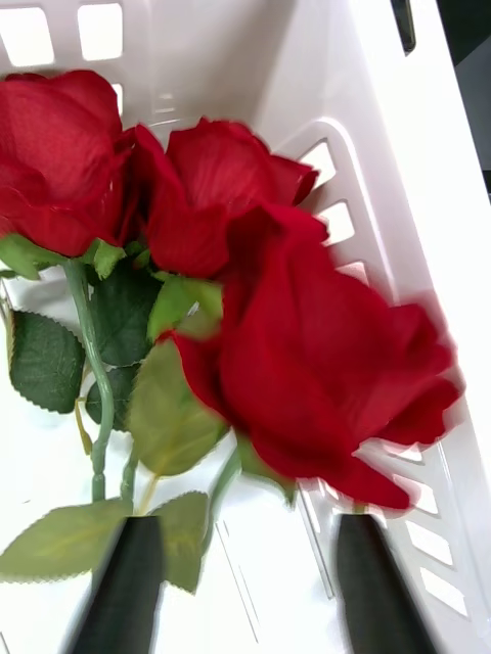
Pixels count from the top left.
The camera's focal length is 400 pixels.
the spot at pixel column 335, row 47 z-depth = 5.6 inches
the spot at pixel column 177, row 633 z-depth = 8.0 inches
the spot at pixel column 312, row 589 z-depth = 9.0 inches
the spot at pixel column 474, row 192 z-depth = 11.4 inches
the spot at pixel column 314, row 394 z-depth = 4.2 inches
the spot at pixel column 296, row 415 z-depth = 4.3 inches
